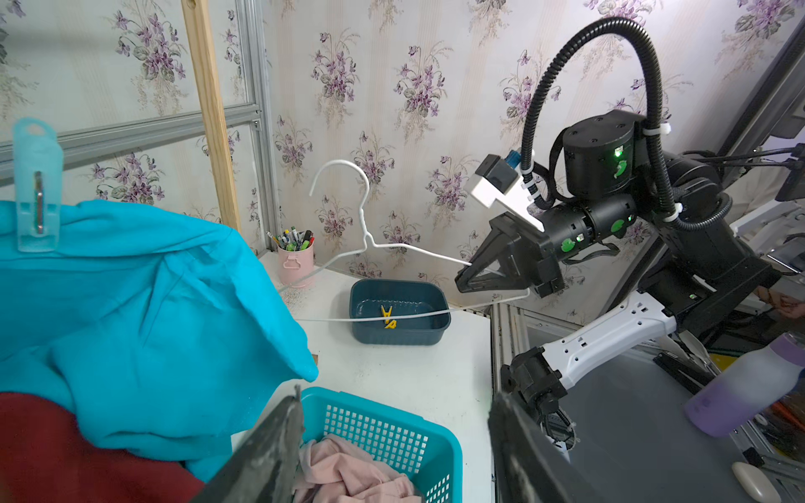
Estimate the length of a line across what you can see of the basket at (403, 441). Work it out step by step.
True size ≈ 25.5 cm
Edges: (301, 397), (461, 479)
Size in the image = √((461 - 301)² + (479 - 397)²) = 180 px
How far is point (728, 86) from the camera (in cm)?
51.4
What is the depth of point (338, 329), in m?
0.689
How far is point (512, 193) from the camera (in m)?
0.287
